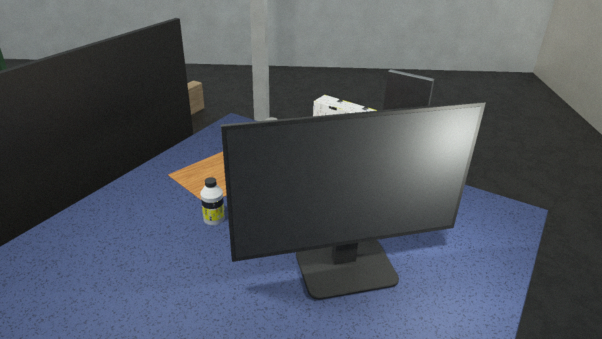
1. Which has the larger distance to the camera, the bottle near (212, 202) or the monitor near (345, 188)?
the bottle
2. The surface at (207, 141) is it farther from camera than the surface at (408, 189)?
yes
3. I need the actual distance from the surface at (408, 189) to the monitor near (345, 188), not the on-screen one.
approximately 15.2 centimeters
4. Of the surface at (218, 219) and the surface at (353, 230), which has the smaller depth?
the surface at (353, 230)
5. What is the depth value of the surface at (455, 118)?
approximately 95.9 centimeters
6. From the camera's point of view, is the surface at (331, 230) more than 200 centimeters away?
no
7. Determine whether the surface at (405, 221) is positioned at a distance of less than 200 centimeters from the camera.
yes
